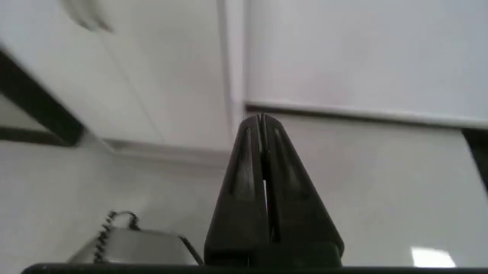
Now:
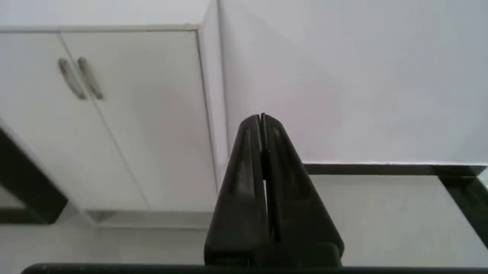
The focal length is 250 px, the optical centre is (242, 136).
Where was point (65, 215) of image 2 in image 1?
[85, 141]
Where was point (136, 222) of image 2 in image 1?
[151, 153]
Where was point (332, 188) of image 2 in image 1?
[348, 137]
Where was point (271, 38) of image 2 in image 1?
out of view
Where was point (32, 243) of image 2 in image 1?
[59, 163]
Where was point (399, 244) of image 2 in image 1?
[404, 196]
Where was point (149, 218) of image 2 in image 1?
[164, 151]
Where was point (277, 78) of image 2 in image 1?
[308, 12]
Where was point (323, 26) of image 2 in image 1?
out of view
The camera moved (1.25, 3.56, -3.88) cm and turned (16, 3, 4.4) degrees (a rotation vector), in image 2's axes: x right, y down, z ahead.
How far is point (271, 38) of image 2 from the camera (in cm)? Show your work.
Match in image 1: out of view, so can't triangulate
Estimated depth ≈ 73.0 cm
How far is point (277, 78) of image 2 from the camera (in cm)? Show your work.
Match in image 1: (308, 12)
Lens distortion: small
Without the rotation = (308, 12) rotated by (-16, -3, -4.4) degrees = (283, 87)
Parallax in y = 87 - 78 = 9 px, too small to triangulate
Estimated depth ≈ 83.5 cm
